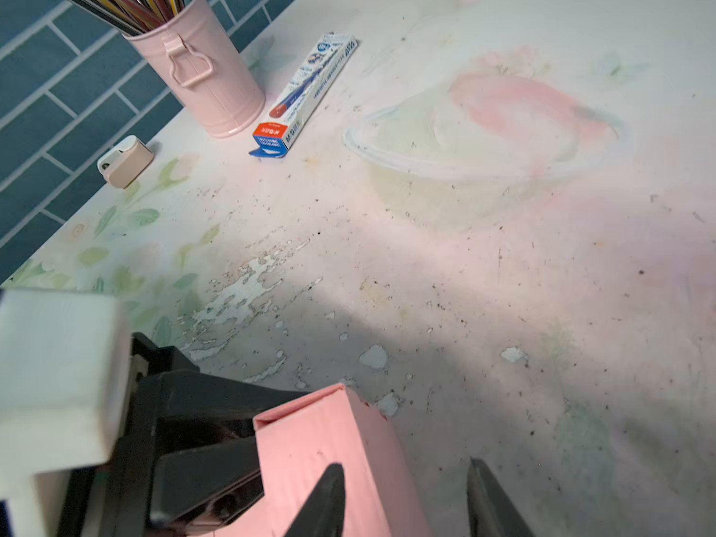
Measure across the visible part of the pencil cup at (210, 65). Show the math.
Real span ~ 8.6 cm
Edges: (171, 89), (236, 50)
Span in pixels = sqrt((236 - 171)**2 + (89 - 50)**2) = 76 px
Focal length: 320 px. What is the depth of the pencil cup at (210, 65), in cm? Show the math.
Depth = focal length * real span / span in pixels = 320 * 8.6 / 76 = 36.2 cm
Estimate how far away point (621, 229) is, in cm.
24.2
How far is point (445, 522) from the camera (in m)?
0.193
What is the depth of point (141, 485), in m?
0.113
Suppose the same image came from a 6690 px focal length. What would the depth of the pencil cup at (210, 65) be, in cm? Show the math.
Depth = focal length * real span / span in pixels = 6690 * 8.6 / 76 = 757.0 cm
